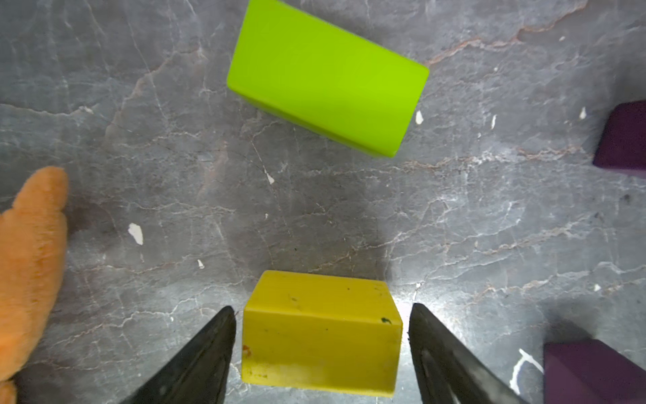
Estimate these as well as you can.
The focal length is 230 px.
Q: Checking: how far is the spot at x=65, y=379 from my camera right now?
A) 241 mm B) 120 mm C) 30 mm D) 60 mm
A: B
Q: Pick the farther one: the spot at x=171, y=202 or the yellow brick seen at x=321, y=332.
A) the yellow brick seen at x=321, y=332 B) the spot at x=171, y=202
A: B
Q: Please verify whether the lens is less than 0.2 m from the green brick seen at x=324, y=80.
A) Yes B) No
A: A
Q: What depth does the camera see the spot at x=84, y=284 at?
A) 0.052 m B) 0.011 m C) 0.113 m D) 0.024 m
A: C
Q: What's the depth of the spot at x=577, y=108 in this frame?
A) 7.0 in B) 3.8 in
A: B
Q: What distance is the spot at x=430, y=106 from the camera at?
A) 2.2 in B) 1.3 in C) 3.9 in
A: C
